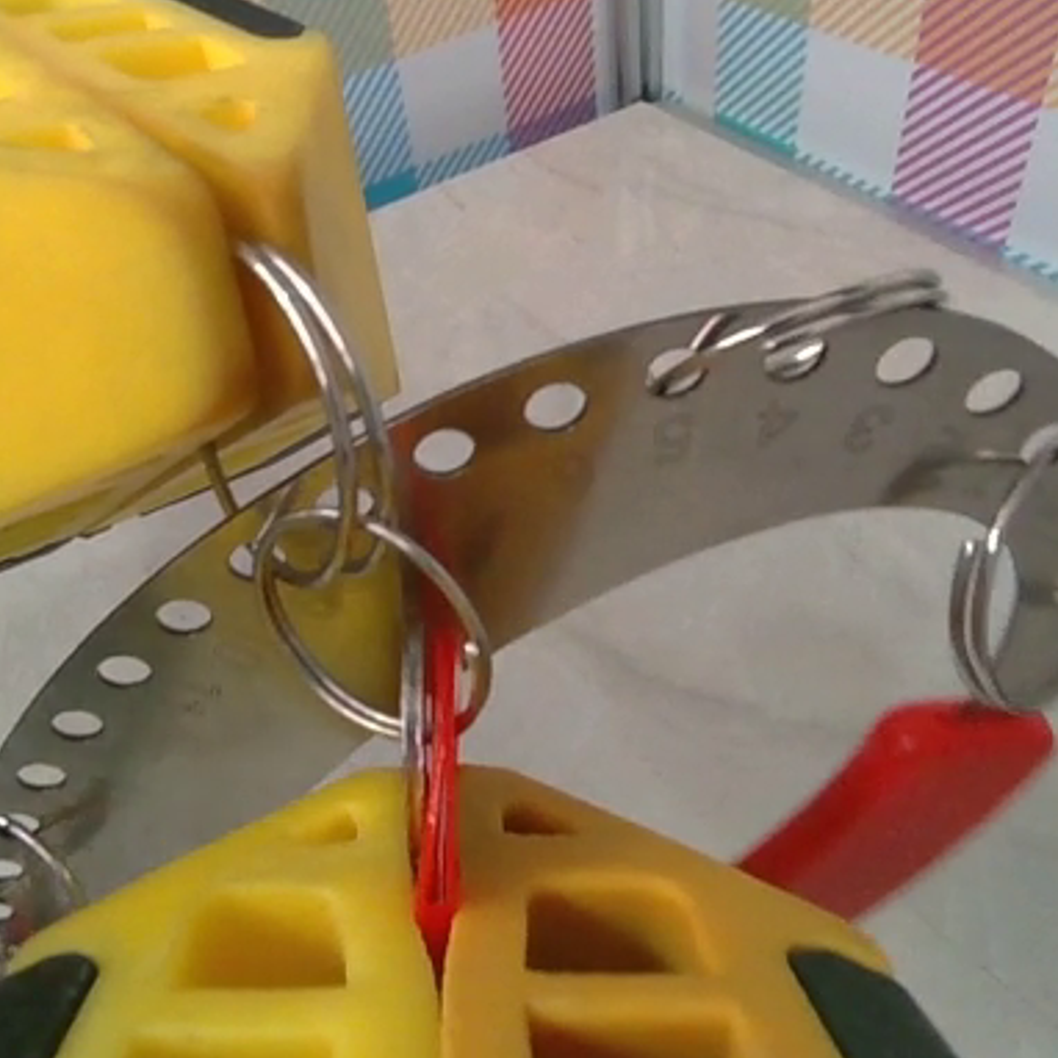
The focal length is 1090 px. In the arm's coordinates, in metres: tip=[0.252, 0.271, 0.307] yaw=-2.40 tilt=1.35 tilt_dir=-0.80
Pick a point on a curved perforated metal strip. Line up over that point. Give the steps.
Curved perforated metal strip: pixel (779, 450)
Where the gripper would land: below the picture
Offset right in the picture ≈ 0.040 m
Offset up in the picture ≈ 0.046 m
Picture right, in the arm's axes = (cos(yaw), sin(yaw)) = (cos(-2.40), sin(-2.40)) = (-0.737, -0.675)
Picture up, in the arm's axes = (-sin(yaw), cos(yaw)) = (0.675, -0.737)
Move = offset right * picture right + offset up * picture up = 0.040 * (-0.737, -0.675) + 0.046 * (0.675, -0.737) = (0.002, -0.061) m
New position = tip + move = (0.252, 0.271) + (0.002, -0.061) = (0.254, 0.210) m
Distance to move = sqrt(0.002^2 + (-0.061)^2) = 0.061 m
Lined up to begin with (within 0.02 m)? 0.061 >= 0.02, so no
